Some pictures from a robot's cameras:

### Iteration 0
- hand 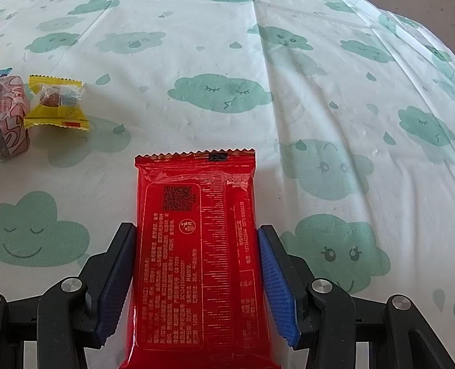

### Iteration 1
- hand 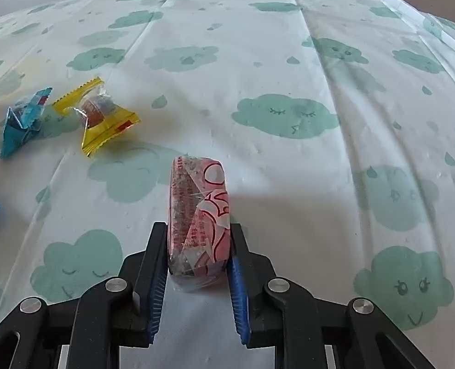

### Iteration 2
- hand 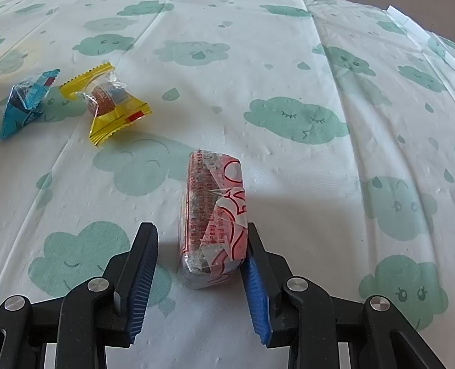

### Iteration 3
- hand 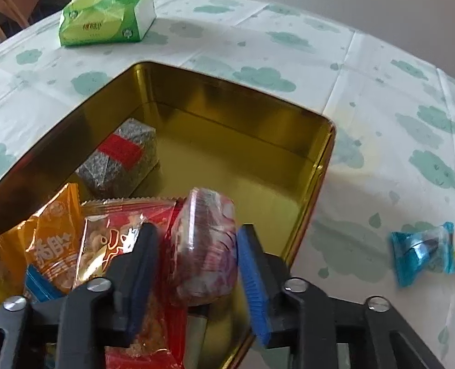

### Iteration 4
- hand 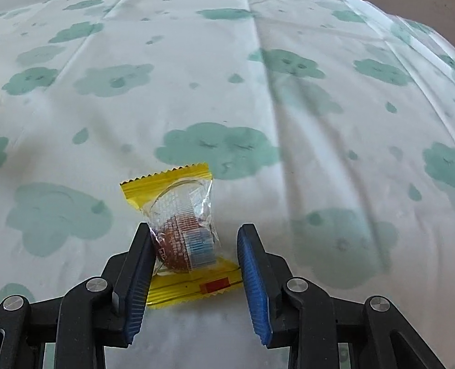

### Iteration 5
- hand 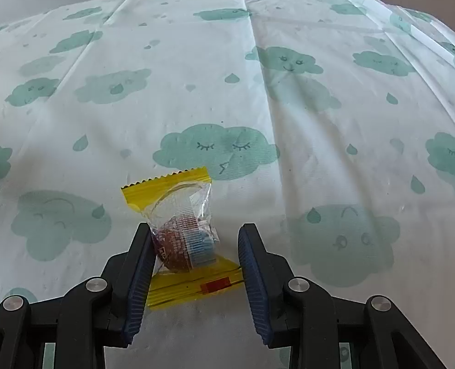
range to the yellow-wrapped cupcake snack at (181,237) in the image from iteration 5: 4.2 inches.
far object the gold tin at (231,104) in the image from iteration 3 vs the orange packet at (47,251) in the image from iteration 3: The gold tin.
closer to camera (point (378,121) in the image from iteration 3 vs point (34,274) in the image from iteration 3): Point (34,274) in the image from iteration 3.
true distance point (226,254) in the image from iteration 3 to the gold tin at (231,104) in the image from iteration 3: 5.5 inches.
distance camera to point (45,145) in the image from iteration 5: 6.7 inches.
